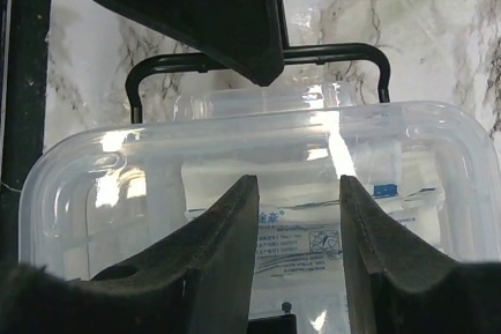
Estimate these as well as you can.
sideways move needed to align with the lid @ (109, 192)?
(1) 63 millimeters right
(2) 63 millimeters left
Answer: (2) 63 millimeters left
